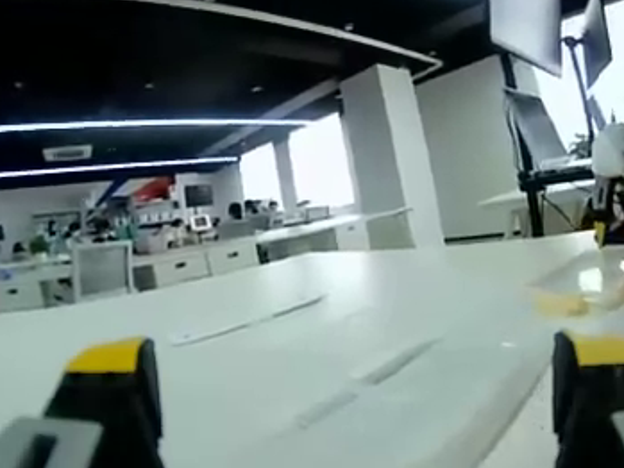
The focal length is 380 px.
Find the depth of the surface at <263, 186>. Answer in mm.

roughly 6727 mm

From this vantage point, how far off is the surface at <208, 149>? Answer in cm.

roughly 686.3 cm

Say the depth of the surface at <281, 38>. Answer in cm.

roughly 376.4 cm

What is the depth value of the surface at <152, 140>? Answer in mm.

roughly 6286 mm

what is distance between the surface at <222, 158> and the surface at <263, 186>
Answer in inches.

roughly 38.7 in

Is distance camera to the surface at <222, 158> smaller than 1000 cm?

yep

